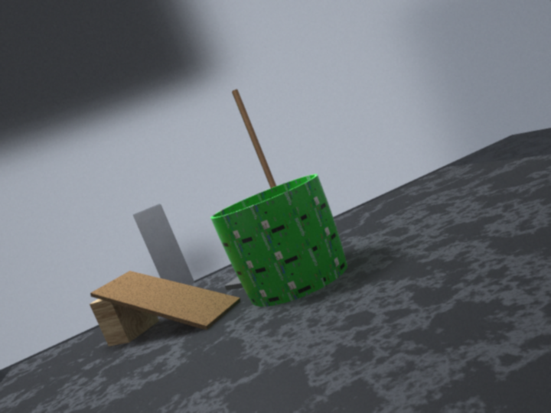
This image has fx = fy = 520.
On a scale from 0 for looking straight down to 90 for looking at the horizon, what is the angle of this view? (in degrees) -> Approx. 84 deg.
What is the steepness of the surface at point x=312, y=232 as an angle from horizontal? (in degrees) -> Approx. 87 deg.
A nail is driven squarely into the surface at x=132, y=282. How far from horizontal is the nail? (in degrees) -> Approx. 66 deg.
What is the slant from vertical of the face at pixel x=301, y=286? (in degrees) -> Approx. 6 deg.
